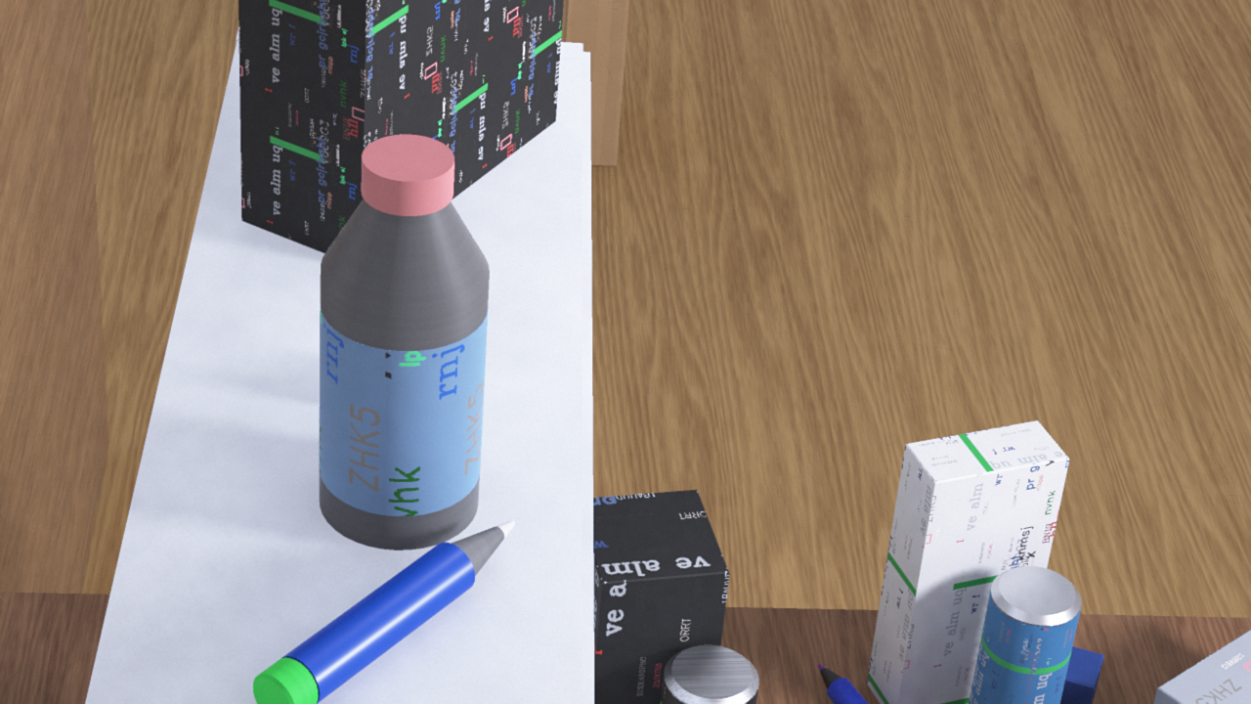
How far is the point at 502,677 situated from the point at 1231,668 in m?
0.835

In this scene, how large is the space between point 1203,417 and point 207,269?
237.9cm

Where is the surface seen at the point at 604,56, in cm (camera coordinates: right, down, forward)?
(-2.8, -39.9, 354.6)

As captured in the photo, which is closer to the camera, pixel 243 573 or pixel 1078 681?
pixel 243 573

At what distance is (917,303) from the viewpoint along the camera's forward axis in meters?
3.417

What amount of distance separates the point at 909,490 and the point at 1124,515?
158.0 cm

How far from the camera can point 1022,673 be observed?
1533 millimetres

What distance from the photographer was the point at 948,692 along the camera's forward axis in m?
1.626

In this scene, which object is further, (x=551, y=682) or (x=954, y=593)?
(x=954, y=593)

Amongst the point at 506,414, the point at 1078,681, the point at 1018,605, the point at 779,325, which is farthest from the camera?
the point at 779,325

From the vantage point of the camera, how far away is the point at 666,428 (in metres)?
3.151

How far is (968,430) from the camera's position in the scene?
3191 millimetres

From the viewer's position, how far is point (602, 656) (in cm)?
146.7

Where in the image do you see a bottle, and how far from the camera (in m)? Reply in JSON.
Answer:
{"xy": [403, 355], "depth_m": 0.861}

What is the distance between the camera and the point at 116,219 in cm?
344.9

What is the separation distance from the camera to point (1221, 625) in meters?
1.727

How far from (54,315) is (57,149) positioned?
0.528 ft

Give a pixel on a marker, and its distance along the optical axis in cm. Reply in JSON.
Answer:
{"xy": [377, 621], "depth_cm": 85.0}

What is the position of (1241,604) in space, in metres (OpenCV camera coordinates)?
(0.693, 0.284, 2.952)
